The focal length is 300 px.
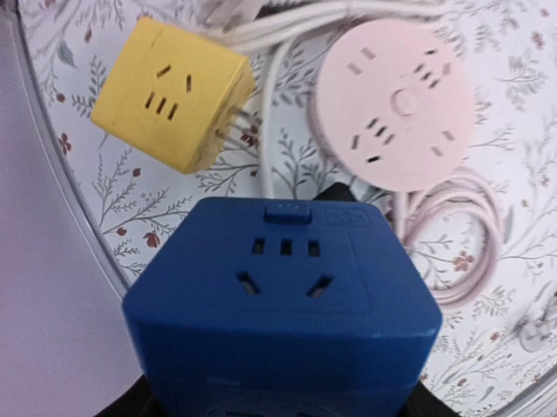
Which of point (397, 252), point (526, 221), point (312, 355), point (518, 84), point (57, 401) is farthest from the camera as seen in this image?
point (526, 221)

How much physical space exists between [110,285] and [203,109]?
19.0cm

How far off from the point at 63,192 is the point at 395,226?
0.259 m

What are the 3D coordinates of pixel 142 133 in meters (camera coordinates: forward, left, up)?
(0.121, 0.059, 0.031)

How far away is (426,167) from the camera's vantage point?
0.502 ft

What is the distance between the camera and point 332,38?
166 millimetres

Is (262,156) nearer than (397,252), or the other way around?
(397,252)

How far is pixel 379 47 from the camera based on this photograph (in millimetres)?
141

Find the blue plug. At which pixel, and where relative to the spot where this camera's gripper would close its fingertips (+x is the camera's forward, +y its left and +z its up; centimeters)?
[283,294], offset (-4.2, -0.1, 3.7)

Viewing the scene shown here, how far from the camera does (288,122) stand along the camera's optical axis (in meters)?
0.177

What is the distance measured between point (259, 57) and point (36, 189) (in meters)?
0.206

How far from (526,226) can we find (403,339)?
243 millimetres

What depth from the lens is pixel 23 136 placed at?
0.187m

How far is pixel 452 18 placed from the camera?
0.161 m

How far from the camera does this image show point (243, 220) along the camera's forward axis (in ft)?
0.257

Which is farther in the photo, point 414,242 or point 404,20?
point 414,242

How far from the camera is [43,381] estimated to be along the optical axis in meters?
0.125

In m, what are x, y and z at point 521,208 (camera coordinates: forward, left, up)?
(0.187, -0.202, -0.003)
